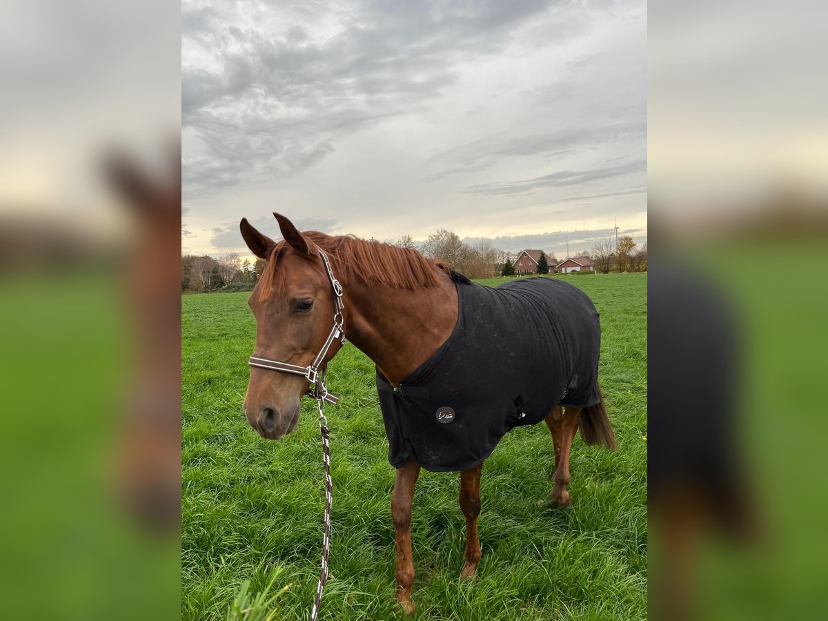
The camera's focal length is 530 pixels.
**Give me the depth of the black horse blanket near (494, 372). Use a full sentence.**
Relative to the camera, the black horse blanket near (494, 372) sits at a depth of 244 centimetres.

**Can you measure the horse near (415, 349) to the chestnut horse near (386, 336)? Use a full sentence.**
A string stretched from the horse near (415, 349) to the chestnut horse near (386, 336) would measure 14 centimetres.

